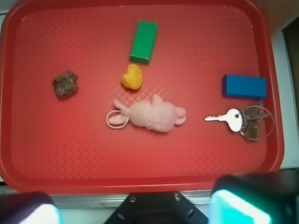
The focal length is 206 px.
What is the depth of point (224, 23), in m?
0.32
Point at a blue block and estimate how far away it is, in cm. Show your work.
Pixel: (245, 87)
Opposite edges: (223, 85), (267, 88)
Apparent span = √((267 − 223)² + (88 − 85)²) = 44 px
Real span ≈ 6.5 cm
Distance from the camera = focal length × real span / apparent span = 206 × 6.5 / 44 = 30.4 cm
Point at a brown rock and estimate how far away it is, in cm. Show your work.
Pixel: (64, 84)
Opposite edges: (54, 90), (76, 79)
Apparent span = √((76 − 54)² + (90 − 79)²) = 25 px
Real span ≈ 3.6 cm
Distance from the camera = focal length × real span / apparent span = 206 × 3.6 / 25 = 29.7 cm
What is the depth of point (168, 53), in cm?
31.3
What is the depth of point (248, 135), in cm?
29.6
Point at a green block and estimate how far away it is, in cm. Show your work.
Pixel: (143, 40)
Opposite edges: (134, 39), (154, 44)
Apparent span = √((154 − 134)² + (44 − 39)²) = 21 px
Real span ≈ 3.1 cm
Distance from the camera = focal length × real span / apparent span = 206 × 3.1 / 21 = 30.4 cm
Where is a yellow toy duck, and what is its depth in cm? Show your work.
Pixel: (131, 78)
Opposite edges: (126, 88), (140, 67)
Apparent span = √((140 − 126)² + (88 − 67)²) = 25 px
Real span ≈ 3.8 cm
Distance from the camera = focal length × real span / apparent span = 206 × 3.8 / 25 = 31.3 cm
